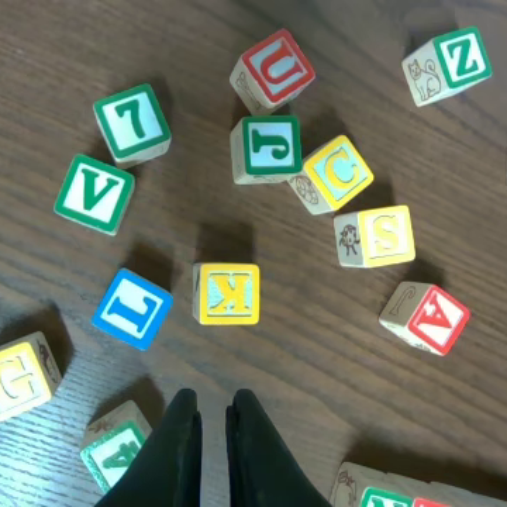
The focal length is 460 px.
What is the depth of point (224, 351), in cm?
25.8
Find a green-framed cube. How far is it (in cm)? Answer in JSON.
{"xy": [99, 185], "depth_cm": 21.7}
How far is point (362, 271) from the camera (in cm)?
27.1
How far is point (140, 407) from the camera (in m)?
0.250
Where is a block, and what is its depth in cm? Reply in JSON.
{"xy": [273, 75], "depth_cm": 23.2}
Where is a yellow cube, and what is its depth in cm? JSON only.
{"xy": [227, 282], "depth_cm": 22.7}
